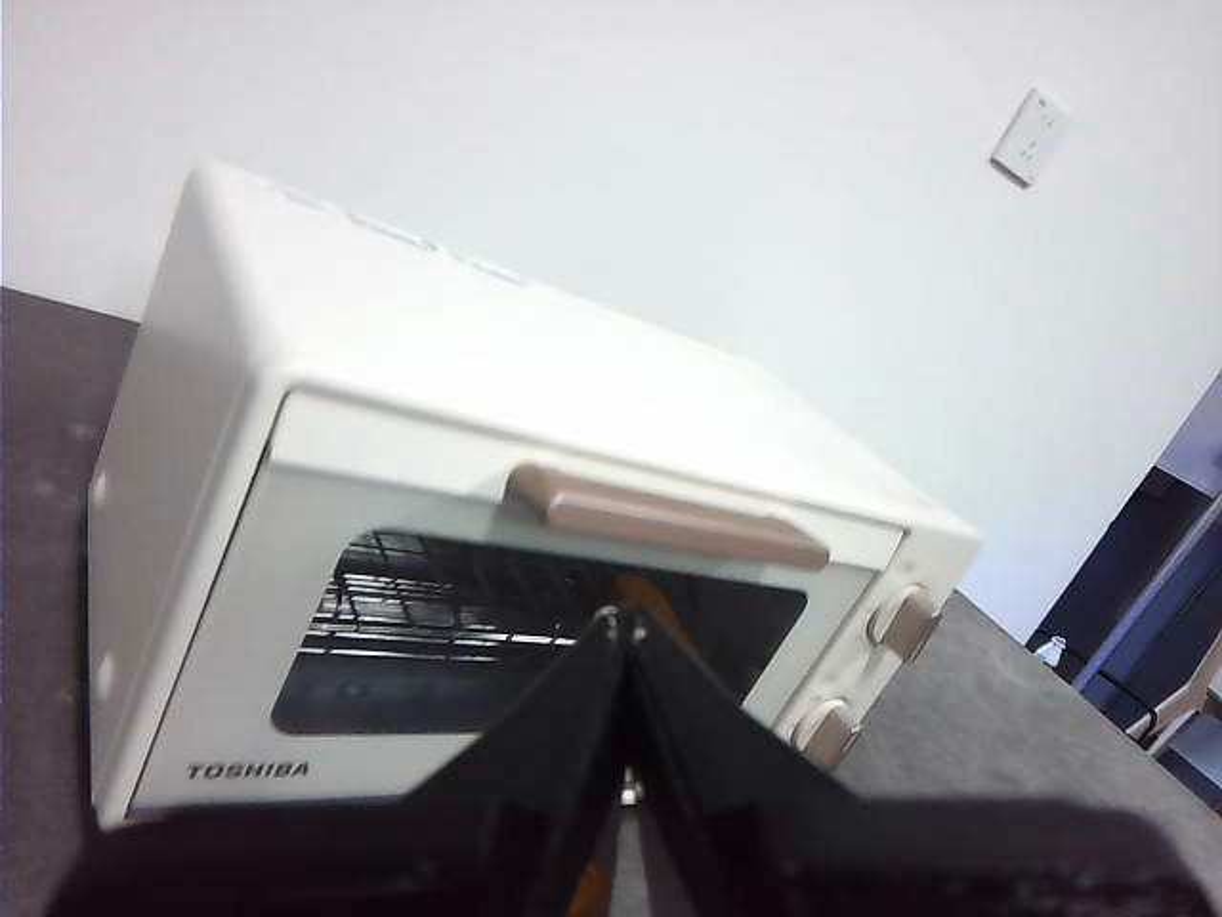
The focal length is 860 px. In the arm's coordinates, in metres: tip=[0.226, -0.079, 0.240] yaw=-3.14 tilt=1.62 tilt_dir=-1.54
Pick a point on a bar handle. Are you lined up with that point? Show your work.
Bar handle: at (569, 505)
Spot straight below the gripper: (546, 823)
Error right in the picture ≈ -0.005 m, ignoring height (the point only appears right of the landing spot because of the viewpoint)
Error up in the picture ≈ 0.139 m
Picture right, in the arm's axes = (cos(yaw), sin(yaw)) = (cos(-3.14), sin(-3.14)) = (-1.000, -0.002)
Picture up, in the arm's axes = (-sin(yaw), cos(yaw)) = (0.002, -1.000)
Move = error right * picture right + error up * picture up = -0.005 * (-1.000, -0.002) + 0.139 * (0.002, -1.000) = (0.005, -0.139) m
Goal = tip + move = (0.226, -0.079) + (0.005, -0.139) = (0.231, -0.218) m
Length of the move = sqrt(0.005^2 + (-0.139)^2) = 0.139 m
Lined up (within 0.02 m)? 0.139 >= 0.02, so no
